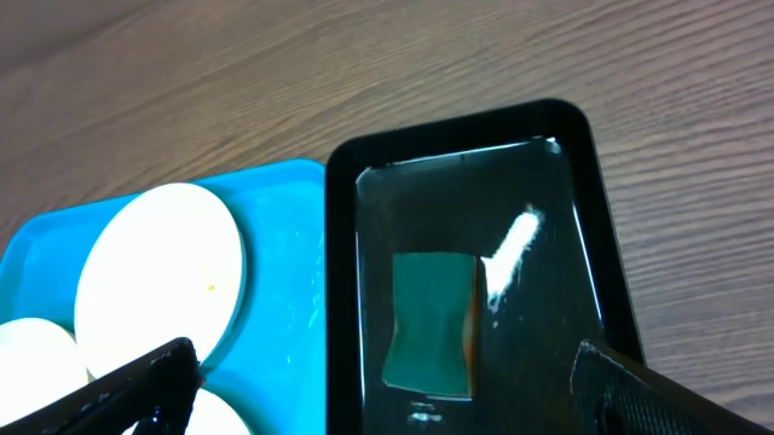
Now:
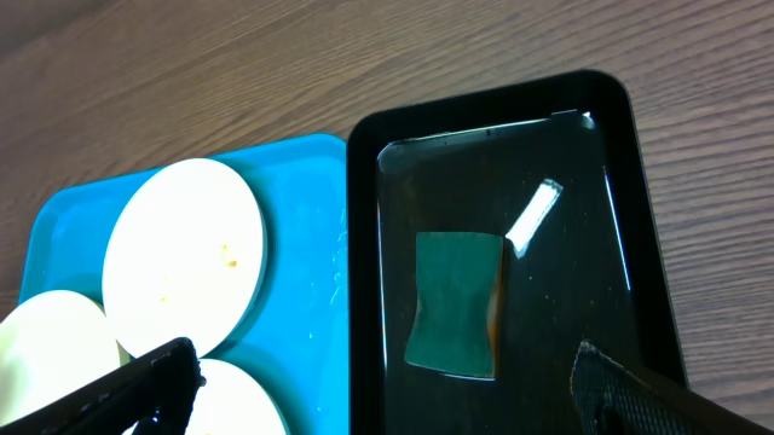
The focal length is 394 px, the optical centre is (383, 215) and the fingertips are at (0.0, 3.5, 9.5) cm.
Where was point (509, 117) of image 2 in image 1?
[482, 143]
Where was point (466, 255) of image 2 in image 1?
[441, 275]
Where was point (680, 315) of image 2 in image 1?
[645, 331]
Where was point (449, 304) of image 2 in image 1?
[426, 324]
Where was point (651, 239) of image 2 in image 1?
[614, 257]
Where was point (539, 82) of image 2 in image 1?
[508, 111]
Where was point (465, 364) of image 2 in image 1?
[442, 384]
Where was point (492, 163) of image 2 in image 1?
[466, 186]
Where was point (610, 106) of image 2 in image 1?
[573, 134]
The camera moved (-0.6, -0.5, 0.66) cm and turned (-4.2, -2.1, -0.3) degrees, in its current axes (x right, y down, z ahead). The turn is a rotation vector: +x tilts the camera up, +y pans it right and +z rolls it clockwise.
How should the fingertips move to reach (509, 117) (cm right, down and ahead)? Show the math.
Match in image 1: (482, 143)
Lens distortion: small, but the shift is too small to rely on once the turn is undone
Estimated depth ≈ 28.9 cm
Right of the camera = (x - centre x) * depth / focal length = (509 - 383) * 28.9 / 394 = 9.2 cm
Down from the camera = (y - centre y) * depth / focal length = (117 - 215) * 28.9 / 394 = -7.2 cm
From the fingertips = (right, down, depth) - fingertips = (9.2, -7.2, 28.9) - (0.0, 3.5, 9.5) = (9.2, -10.7, 19.4) cm
If I closed now, would that point be between the fingertips? no
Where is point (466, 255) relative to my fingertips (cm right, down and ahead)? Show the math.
Match in image 1: (441, 275)
Lens distortion: small
Without the rotation = (441, 275) rotated by (4.2, 2.1, 0.3) degrees = (455, 246)
Disparity in x = 455 - 466 = -11 px
Pixels from centre = 455 - 383 = 72 px
Depth = (focal length * move right - pixels from centre * move ahead) / disparity = (394 * (-0.6) - 72 * 0.66) / (-11) = (-236.4 - 47.52) / (-11) = -283.92 / (-11) = 25.8 cm
Right of the camera = (x - centre x) * depth / focal length = (466 - 383) * 25.8 / 394 = 5.4 cm
Down from the camera = (y - centre y) * depth / focal length = (255 - 215) * 25.8 / 394 = 2.6 cm
From the fingertips = (right, down, depth) - fingertips = (5.4, 2.6, 25.8) - (0.0, 3.5, 9.5) = (5.4, -0.9, 16.3) cm
If I closed now, would that point be between the fingertips? no
